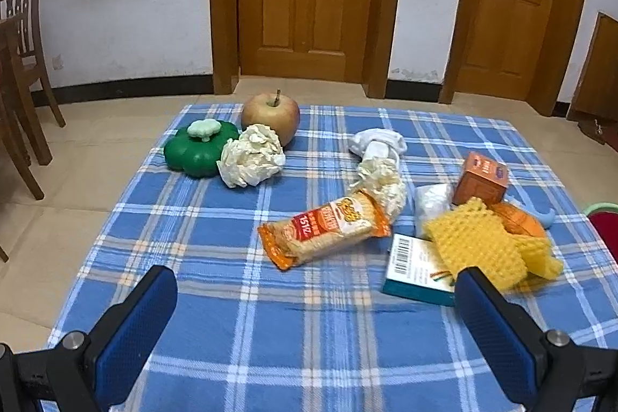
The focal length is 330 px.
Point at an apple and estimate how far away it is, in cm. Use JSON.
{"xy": [273, 109], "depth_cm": 36.5}
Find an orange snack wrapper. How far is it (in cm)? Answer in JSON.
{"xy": [350, 219], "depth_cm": 25.8}
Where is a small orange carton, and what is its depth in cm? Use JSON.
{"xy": [485, 177], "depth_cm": 29.7}
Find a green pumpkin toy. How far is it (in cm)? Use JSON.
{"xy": [195, 151], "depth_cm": 33.9}
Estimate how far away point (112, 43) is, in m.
1.56
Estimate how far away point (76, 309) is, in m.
0.19
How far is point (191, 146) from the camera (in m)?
0.34
